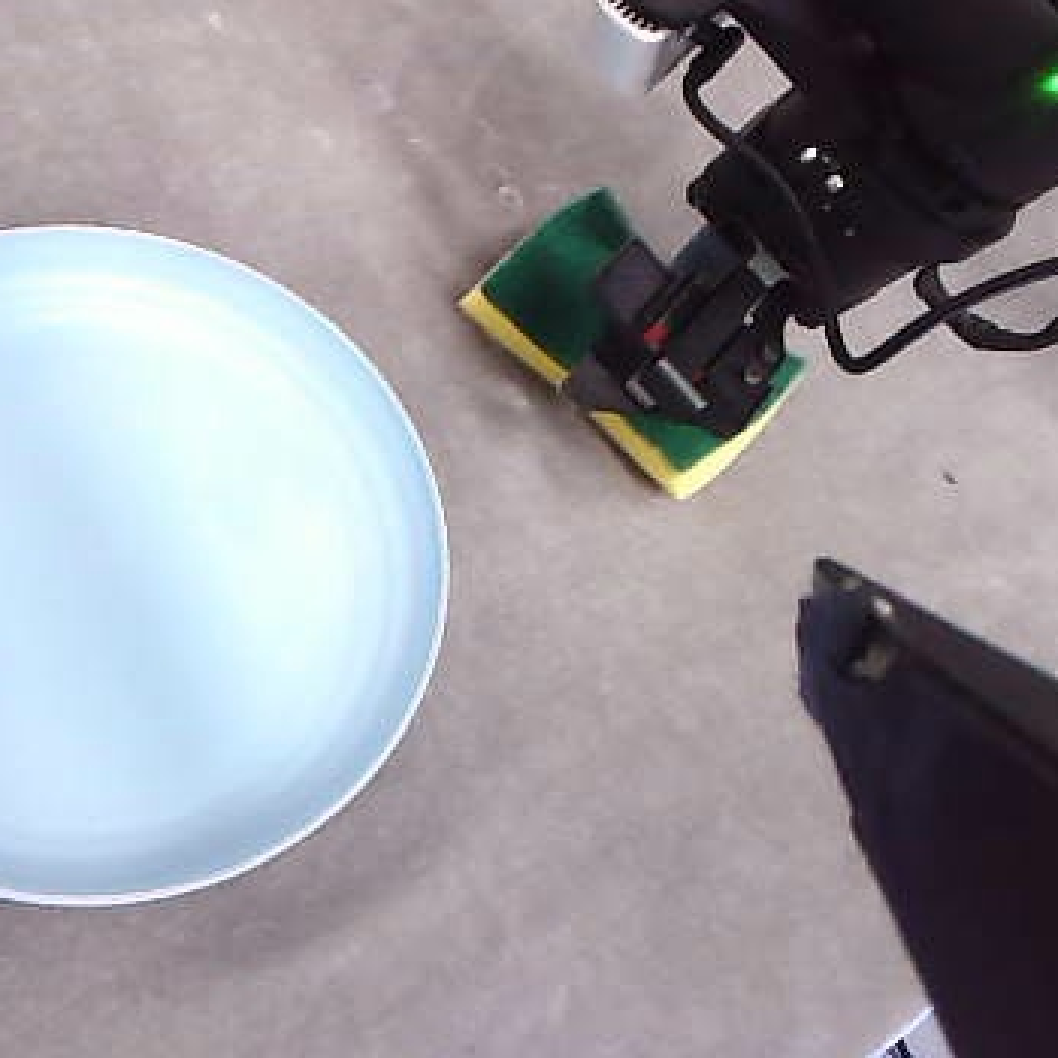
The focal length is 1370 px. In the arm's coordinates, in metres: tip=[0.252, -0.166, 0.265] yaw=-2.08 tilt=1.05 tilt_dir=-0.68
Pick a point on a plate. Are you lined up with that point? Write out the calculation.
Plate: pixel (167, 497)
Where the gripper would land if lowered straight down: below the image
Gap right in the image ≈ 0.007 m
Gap up in the image ≈ 0.152 m
Image right, in the arm's axes = (cos(yaw), sin(yaw)) = (cos(-2.08), sin(-2.08)) = (-0.487, -0.873)
Image up, in the arm's axes = (-sin(yaw), cos(yaw)) = (0.873, -0.487)
Move = gap right × image right + gap up × image up = 0.007 × (-0.487, -0.873) + 0.152 × (0.873, -0.487) = (0.129, -0.080) m
Goal = tip + move = (0.252, -0.166) + (0.129, -0.080) = (0.381, -0.246) m
Distance to move = √(0.129² + (-0.080)²) = 0.152 m
Lined up (within 0.02 m)? 0.152 ≥ 0.02, so no
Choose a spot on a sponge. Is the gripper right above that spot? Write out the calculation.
Sponge: pixel (530, 303)
Where the gripper would land if lowered straight down: below the image
Gap right in the image ≈ 0.122 m
Gap up in the image ≈ 0.239 m
Image right, in the arm's axes = (cos(yaw), sin(yaw)) = (cos(-2.08), sin(-2.08)) = (-0.487, -0.873)
Image up, in the arm's axes = (-sin(yaw), cos(yaw)) = (0.873, -0.487)
Move = gap right × image right + gap up × image up = 0.122 × (-0.487, -0.873) + 0.239 × (0.873, -0.487) = (0.149, -0.223) m
Goal = tip + move = (0.252, -0.166) + (0.149, -0.223) = (0.401, -0.389) m
Distance to move = √(0.149² + (-0.223)²) = 0.268 m
Lined up (within 0.02 m)? 0.268 ≥ 0.02, so no
